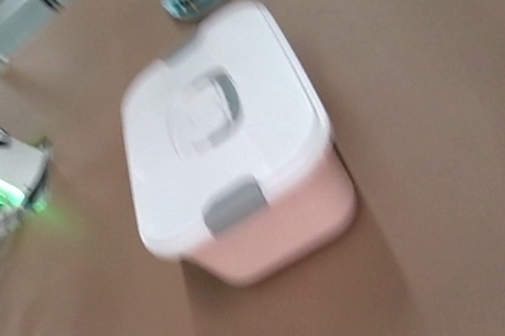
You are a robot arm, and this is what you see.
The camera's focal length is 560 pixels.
depth of the box at pixel <230, 141>
A rough figure will do. Write numbers in words. twenty-three inches
Can I get the width of the box at pixel <230, 141>? A rough figure will do. Write numbers in words. nine inches
